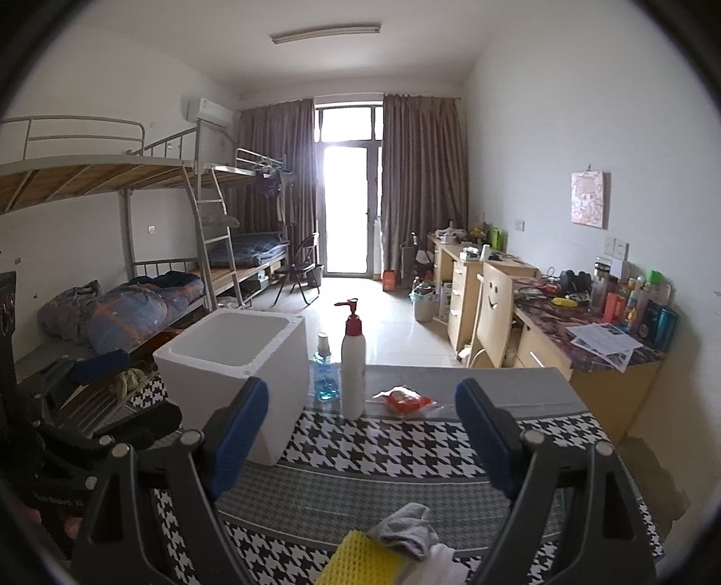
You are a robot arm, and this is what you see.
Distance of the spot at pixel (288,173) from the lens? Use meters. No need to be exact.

3.2 meters or so.

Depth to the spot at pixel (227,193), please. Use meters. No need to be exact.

Depth: 3.5 meters.

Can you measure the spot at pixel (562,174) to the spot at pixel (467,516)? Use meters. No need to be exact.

approx 1.8 meters

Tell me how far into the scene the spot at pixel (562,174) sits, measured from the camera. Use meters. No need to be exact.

About 1.2 meters from the camera.

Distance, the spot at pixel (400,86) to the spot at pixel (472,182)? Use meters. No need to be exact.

About 1.7 meters, straight-line.

